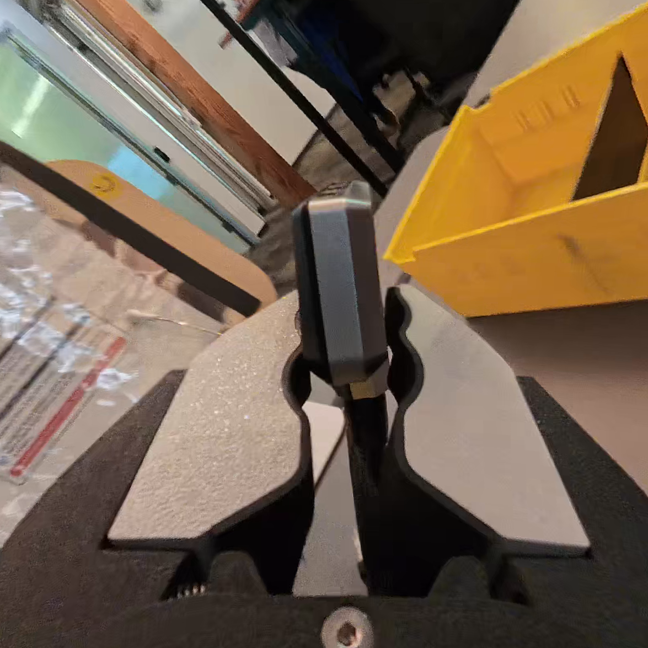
depth to point (144, 1): 4.567 m
depth at point (224, 268): 0.403 m
distance from camera to point (626, 566): 0.058 m
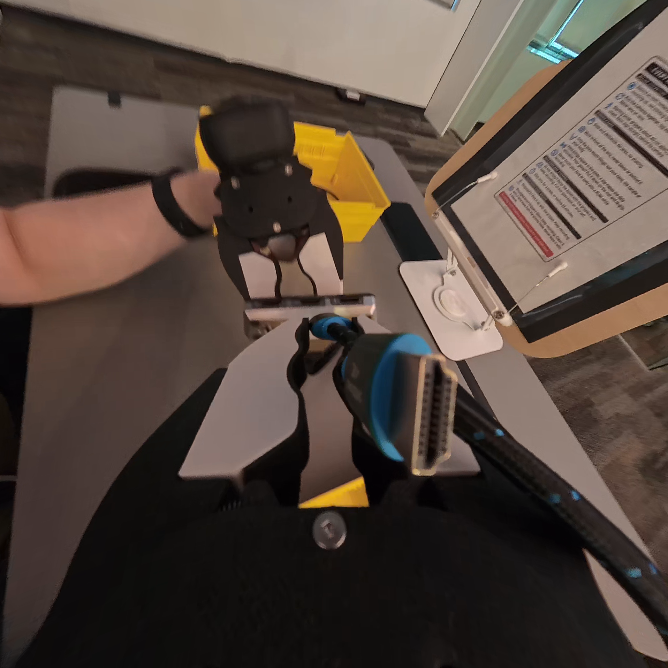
depth to point (40, 562): 0.243 m
depth at point (650, 311): 0.300 m
distance from camera to point (48, 540): 0.251 m
